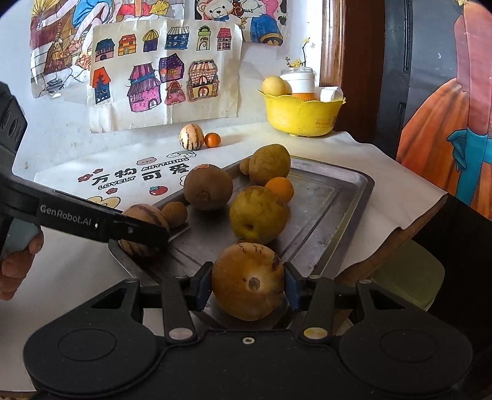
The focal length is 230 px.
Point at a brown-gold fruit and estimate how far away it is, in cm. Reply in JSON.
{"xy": [247, 274], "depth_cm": 11.8}
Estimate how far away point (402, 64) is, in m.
0.48
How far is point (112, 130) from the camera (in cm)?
41.7
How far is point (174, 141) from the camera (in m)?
0.48
